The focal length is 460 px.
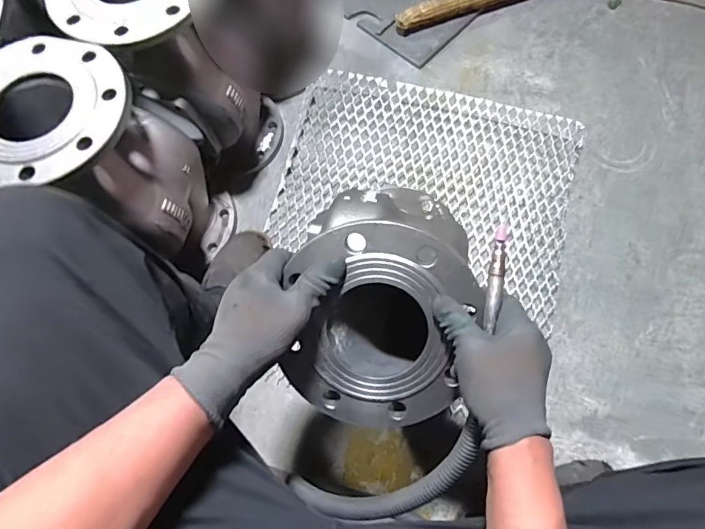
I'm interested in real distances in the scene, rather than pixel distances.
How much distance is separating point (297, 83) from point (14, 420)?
77.9 cm

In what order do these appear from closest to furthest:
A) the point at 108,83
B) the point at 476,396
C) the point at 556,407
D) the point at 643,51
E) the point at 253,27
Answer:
the point at 476,396, the point at 108,83, the point at 556,407, the point at 253,27, the point at 643,51

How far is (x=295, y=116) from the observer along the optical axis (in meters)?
0.970

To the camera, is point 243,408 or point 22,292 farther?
point 243,408

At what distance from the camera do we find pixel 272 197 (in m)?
0.955

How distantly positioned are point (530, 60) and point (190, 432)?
977mm

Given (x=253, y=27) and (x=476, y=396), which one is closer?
(x=476, y=396)

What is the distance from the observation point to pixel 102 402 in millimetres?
401

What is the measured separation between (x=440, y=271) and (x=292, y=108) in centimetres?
66.6

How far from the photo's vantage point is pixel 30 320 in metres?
0.381

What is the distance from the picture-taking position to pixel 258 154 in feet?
3.138

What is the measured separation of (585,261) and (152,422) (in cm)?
75.9

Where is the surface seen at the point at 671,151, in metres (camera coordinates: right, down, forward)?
(0.661, -0.233, 0.876)

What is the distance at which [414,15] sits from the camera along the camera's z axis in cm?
98.5

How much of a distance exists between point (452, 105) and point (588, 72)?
33.3 cm

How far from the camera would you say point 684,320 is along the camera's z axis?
0.778 metres

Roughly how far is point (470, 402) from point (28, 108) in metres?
0.614

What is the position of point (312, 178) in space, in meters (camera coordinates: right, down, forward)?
(-0.073, -0.170, 0.927)

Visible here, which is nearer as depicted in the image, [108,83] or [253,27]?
[108,83]

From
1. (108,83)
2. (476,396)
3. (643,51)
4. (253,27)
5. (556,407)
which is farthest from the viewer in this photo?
(643,51)

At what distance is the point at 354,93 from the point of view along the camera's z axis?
0.937 meters

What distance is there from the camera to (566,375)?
2.546 feet

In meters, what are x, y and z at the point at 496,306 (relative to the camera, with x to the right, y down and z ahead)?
(0.137, 0.040, 0.423)
